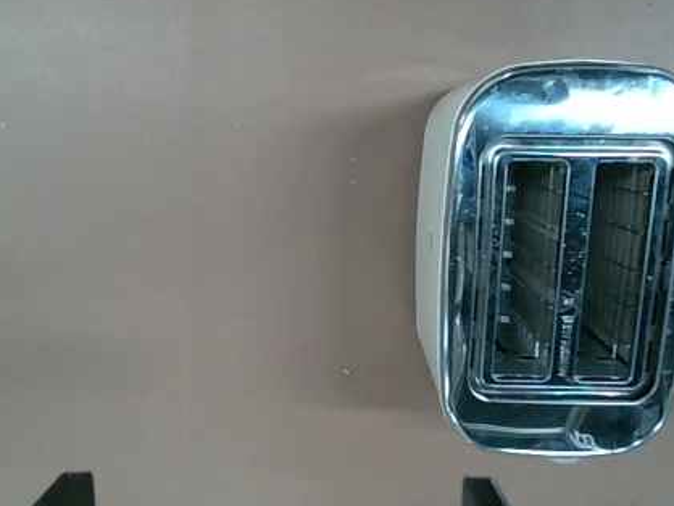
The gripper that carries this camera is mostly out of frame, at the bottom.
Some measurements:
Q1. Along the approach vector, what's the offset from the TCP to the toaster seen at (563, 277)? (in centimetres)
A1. 22

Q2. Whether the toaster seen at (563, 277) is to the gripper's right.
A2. Yes.

